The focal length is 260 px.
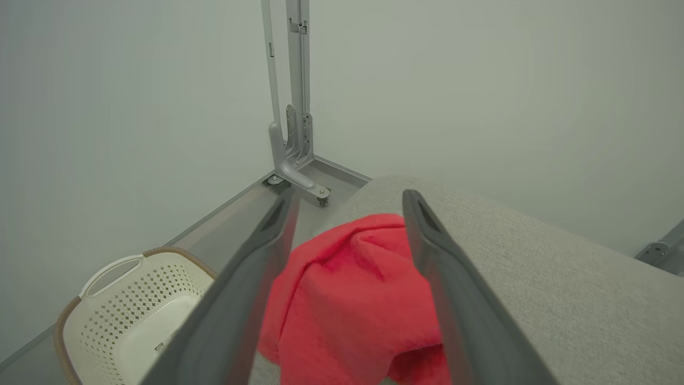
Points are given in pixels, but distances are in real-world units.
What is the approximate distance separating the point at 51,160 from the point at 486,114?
82.6 centimetres

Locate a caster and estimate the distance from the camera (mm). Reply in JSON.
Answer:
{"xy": [324, 202], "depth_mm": 816}

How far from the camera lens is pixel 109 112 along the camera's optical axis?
16.62 inches

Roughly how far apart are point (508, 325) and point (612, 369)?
11.73 inches

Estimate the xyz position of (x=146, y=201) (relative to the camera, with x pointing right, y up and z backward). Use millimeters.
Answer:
(-415, -36, -540)

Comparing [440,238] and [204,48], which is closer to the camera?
[440,238]

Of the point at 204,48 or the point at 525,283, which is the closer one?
the point at 525,283

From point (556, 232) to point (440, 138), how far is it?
39.9 centimetres

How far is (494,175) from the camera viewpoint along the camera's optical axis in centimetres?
66.9

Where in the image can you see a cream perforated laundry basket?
(127,305)

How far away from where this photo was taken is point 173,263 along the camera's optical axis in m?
0.50

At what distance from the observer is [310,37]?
74.4 centimetres

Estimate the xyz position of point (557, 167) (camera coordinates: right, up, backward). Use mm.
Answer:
(486, 38, -578)

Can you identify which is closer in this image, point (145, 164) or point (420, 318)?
point (420, 318)

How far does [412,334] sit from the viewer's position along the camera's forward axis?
0.456 feet

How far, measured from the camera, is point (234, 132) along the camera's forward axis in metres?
0.69

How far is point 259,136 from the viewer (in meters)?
0.79

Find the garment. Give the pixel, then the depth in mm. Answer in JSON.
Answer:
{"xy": [352, 299], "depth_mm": 164}

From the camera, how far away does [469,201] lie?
38.9cm

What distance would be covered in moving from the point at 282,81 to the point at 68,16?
1.750 feet
